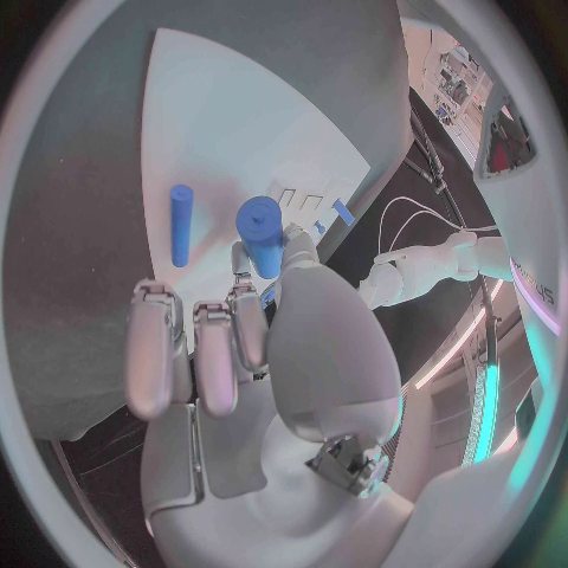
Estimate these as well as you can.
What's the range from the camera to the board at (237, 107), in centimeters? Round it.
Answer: 7 centimeters.
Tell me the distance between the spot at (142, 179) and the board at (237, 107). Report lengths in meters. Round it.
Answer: 0.06 meters.
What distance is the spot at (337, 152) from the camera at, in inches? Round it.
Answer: 7 inches.
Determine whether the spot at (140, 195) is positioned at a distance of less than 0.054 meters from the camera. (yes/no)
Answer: No.
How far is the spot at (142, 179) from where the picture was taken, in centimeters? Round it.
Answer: 6 centimeters.
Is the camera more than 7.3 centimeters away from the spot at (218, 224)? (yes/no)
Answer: Yes.
